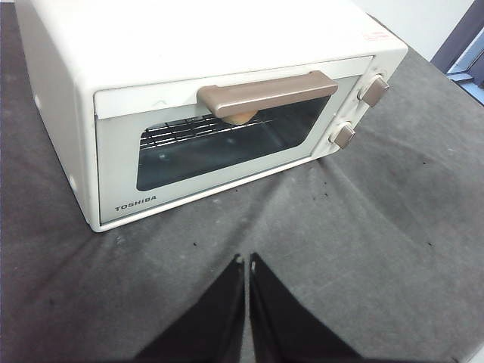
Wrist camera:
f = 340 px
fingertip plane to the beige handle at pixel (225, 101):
0.144 m
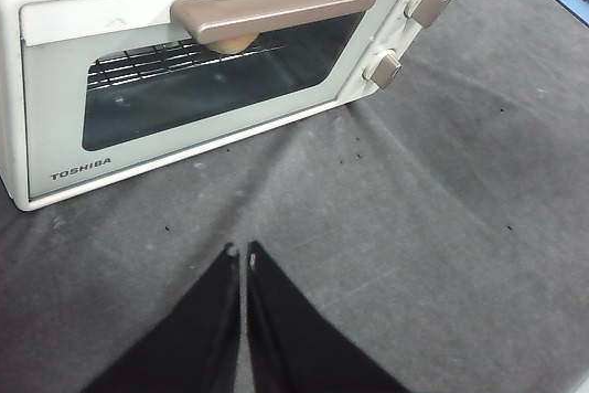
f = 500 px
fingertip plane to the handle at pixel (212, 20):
0.144 m
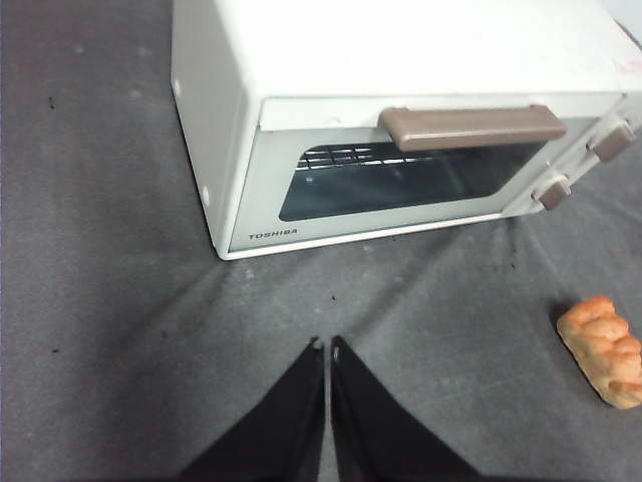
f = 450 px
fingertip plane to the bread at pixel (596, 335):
0.253 m
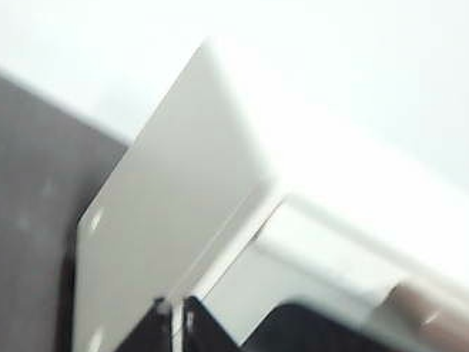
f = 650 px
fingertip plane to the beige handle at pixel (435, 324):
0.120 m
